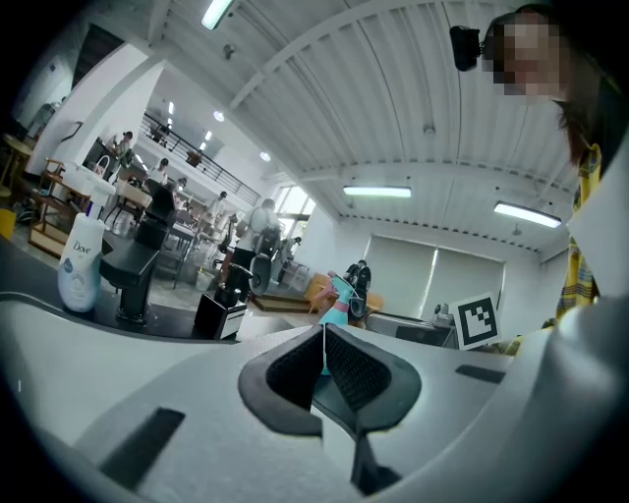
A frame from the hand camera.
the point at column 428, row 265 observed depth (centimeters) = 306
range to the point at column 371, row 305 (centimeters) = 323
the point at column 429, row 190 distance to camera (centimeters) = 212
lens-to-point at column 355, row 242 distance (centimeters) = 406
camera-nearest of the point at column 367, row 173 and the point at column 293, row 169 = point at column 367, row 173
viewer distance to the point at column 372, row 118 (centimeters) = 144
